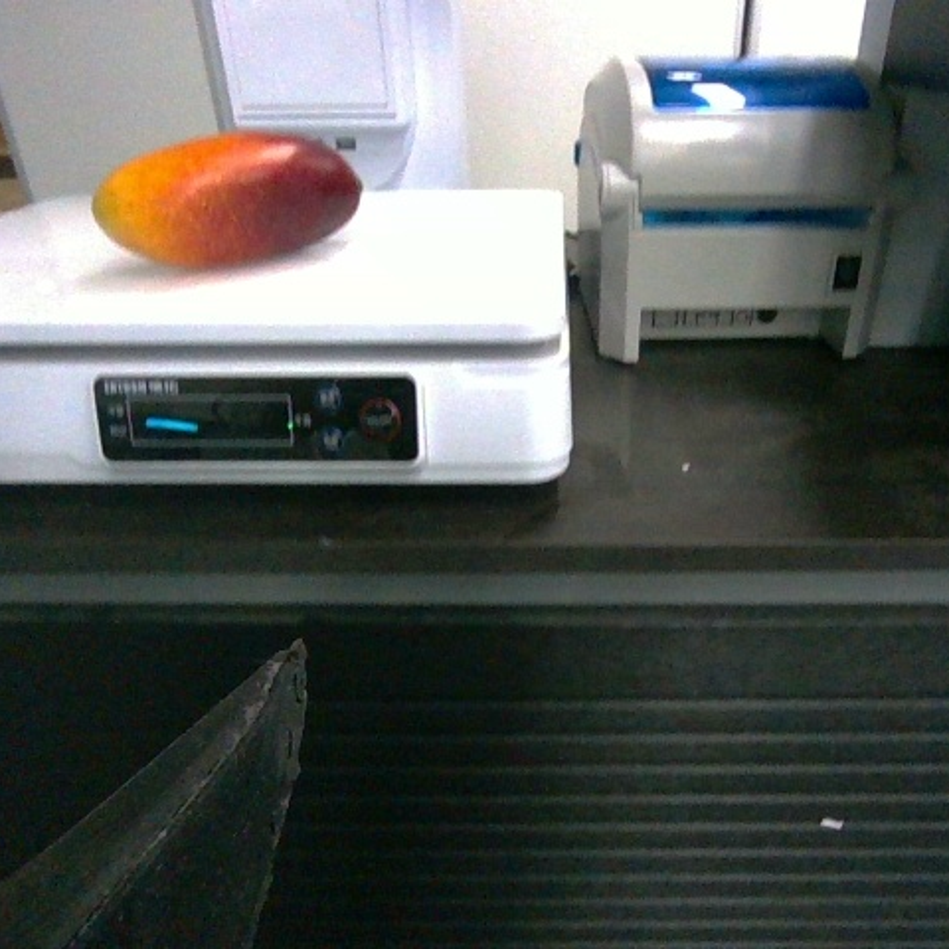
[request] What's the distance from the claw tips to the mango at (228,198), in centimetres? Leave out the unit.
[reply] 33.3
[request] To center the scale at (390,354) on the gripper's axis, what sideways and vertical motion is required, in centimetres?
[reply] 7.5 left / 4.3 down
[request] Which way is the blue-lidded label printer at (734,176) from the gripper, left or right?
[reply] right
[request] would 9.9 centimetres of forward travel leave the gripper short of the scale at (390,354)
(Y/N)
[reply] Y
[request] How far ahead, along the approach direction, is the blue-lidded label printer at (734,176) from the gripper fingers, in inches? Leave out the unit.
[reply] 15.9
